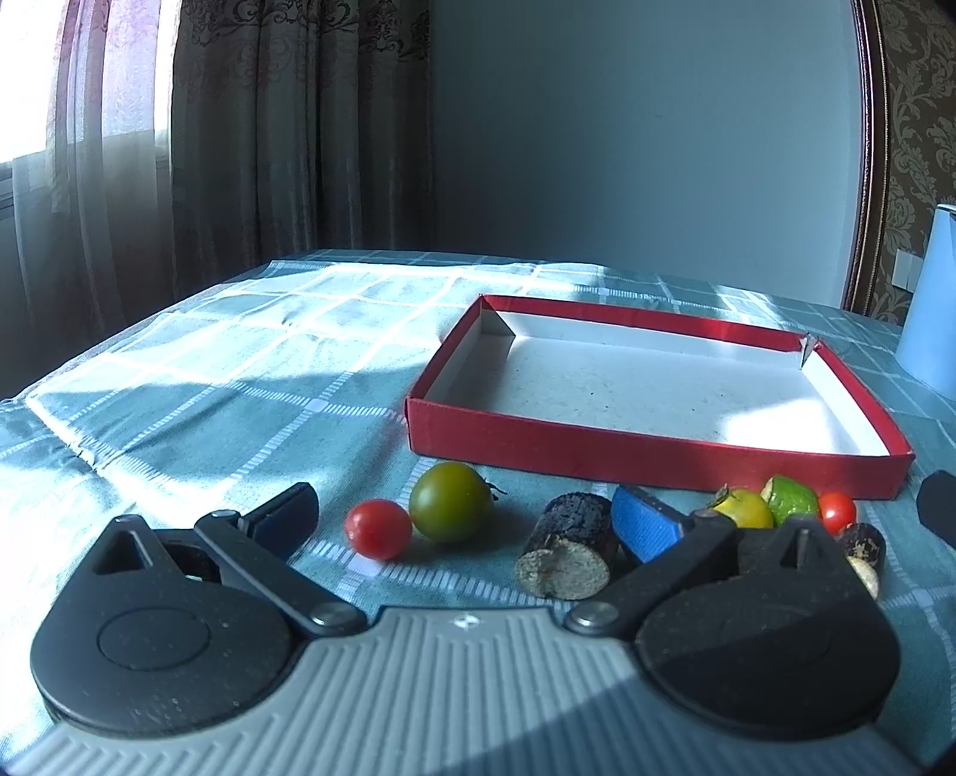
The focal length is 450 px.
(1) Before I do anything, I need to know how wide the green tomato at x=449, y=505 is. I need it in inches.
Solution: 1.3
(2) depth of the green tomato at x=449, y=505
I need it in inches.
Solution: 6.8
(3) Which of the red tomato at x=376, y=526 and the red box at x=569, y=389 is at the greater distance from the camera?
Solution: red box
